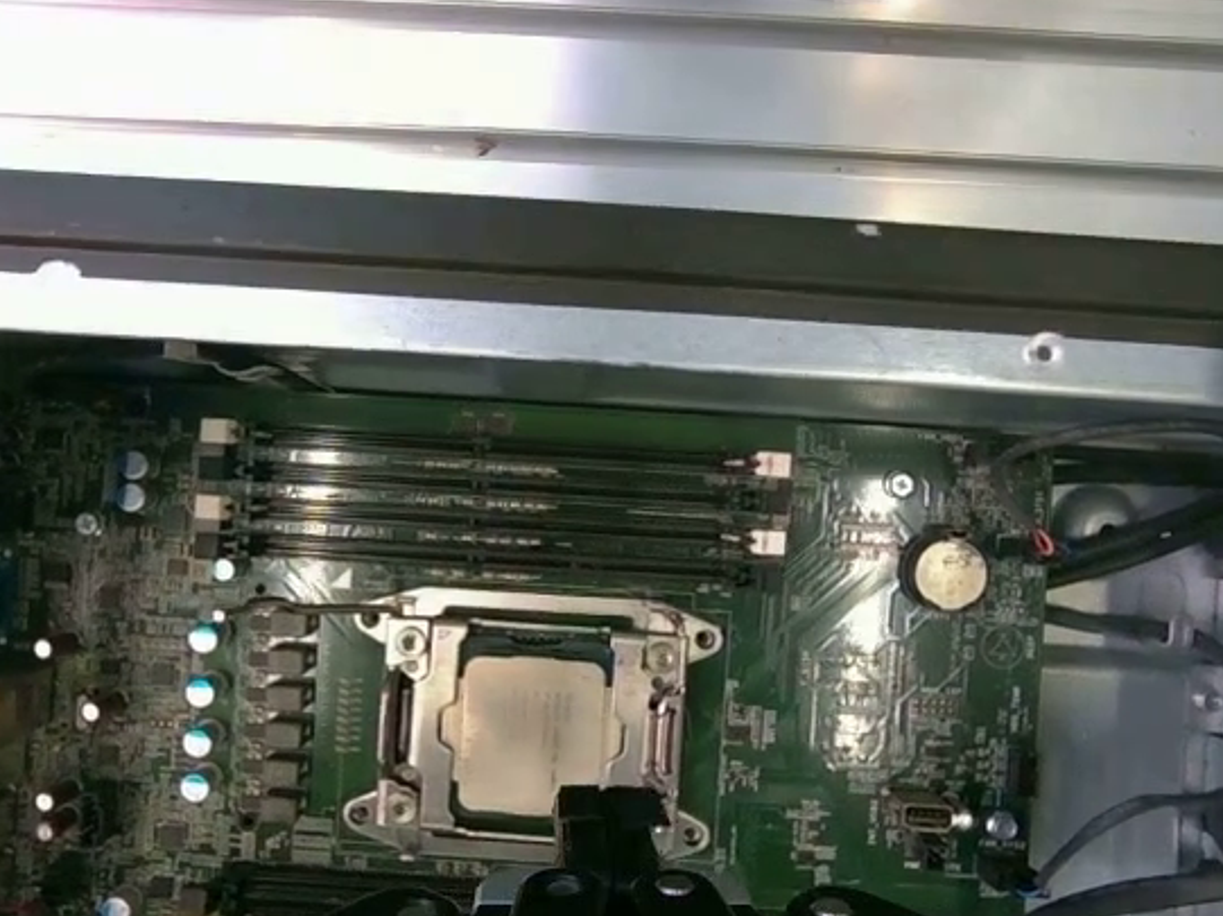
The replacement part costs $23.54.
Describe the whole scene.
A green circuit board sits in a metal case, with a processor in a metal frame near the bottom and memory slots above it. A round coin battery and dark cables are on the right, and shiny metal panels fill the top. Black gripper jaws reach in from the bottom edge.

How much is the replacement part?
$23.54

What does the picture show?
It shows a green computer motherboard inside a metal case, seen from above with a black gripper at the bottom edge.

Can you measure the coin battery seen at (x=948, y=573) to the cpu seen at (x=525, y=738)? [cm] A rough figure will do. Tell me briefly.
They're about 13 centimetres apart.

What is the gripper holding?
The gripper doesn't appear to be holding anything.

